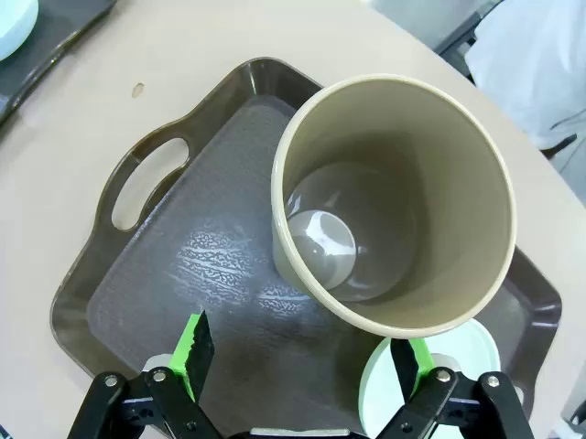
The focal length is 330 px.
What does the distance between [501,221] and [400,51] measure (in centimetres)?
27.2

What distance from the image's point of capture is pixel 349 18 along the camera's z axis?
0.30 metres

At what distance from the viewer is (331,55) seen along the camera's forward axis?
0.959 ft

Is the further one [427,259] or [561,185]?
[561,185]

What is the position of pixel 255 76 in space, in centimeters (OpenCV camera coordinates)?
(-3.3, -12.4, 25.8)

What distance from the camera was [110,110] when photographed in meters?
0.26

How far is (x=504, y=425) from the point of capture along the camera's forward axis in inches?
2.55

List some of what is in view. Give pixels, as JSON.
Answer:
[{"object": "brown cup", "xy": [394, 201]}, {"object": "mint green bowl", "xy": [463, 357]}]

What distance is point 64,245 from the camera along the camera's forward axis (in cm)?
23.2

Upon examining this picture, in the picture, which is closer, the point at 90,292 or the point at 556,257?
the point at 90,292

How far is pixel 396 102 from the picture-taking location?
116mm

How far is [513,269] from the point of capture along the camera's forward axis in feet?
0.87

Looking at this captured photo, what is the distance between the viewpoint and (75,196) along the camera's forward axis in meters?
0.24

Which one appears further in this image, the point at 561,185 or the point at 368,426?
the point at 561,185

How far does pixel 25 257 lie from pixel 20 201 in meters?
0.05

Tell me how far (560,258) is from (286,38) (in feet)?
1.25

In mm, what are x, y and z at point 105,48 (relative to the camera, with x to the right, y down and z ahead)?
(-193, -181, 267)

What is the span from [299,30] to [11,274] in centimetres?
36.3
